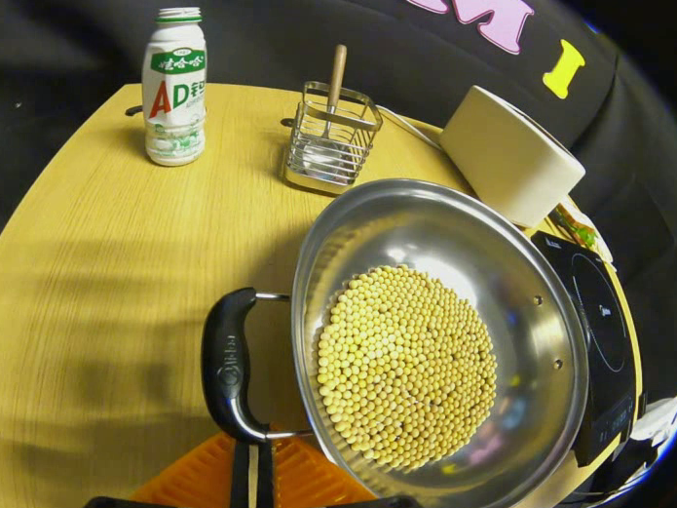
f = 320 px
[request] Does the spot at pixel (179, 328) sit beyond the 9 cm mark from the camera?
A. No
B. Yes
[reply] B
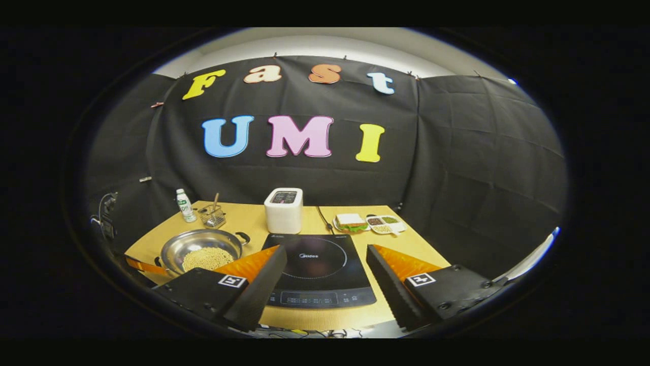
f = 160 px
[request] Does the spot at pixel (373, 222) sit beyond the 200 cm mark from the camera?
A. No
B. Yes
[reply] A
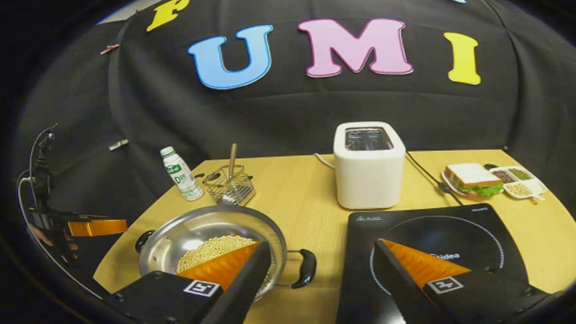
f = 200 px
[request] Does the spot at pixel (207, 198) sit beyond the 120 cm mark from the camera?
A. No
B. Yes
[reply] A
